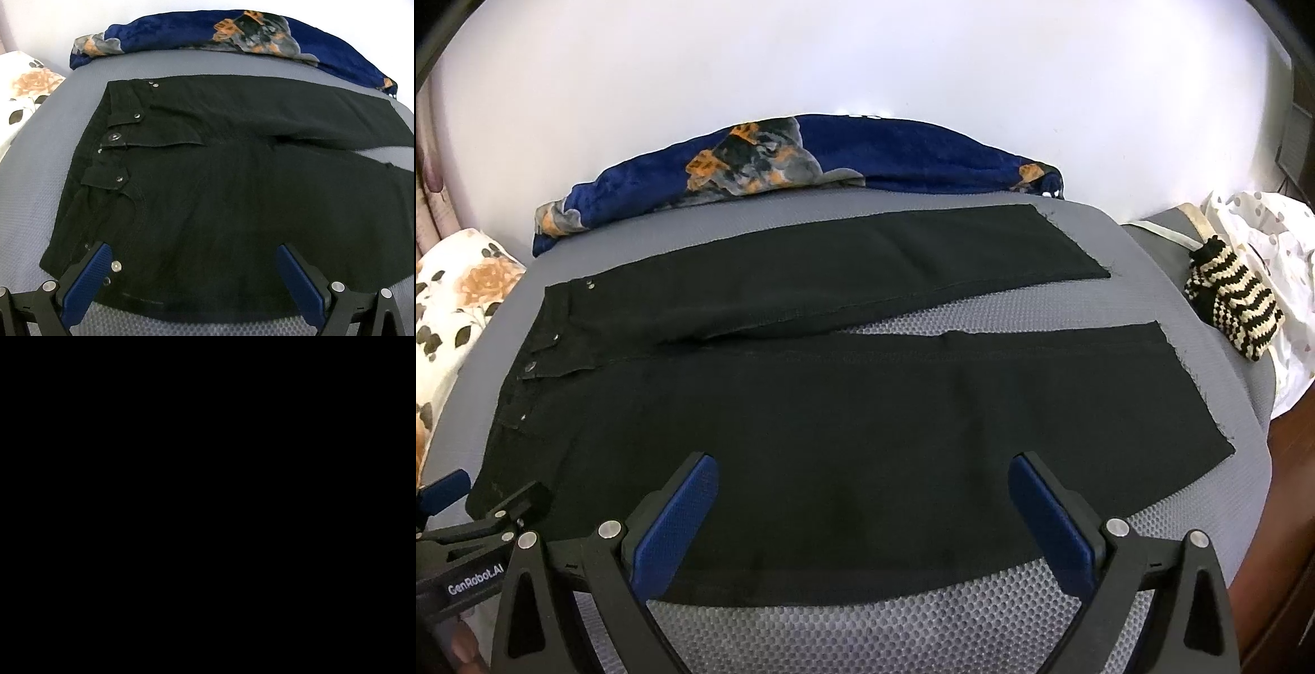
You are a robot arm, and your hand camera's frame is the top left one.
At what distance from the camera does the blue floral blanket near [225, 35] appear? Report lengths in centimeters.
Around 41.9 cm
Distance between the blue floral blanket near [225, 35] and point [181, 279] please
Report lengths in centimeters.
Around 50.4 cm
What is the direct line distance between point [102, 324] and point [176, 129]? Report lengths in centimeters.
Around 23.6 cm
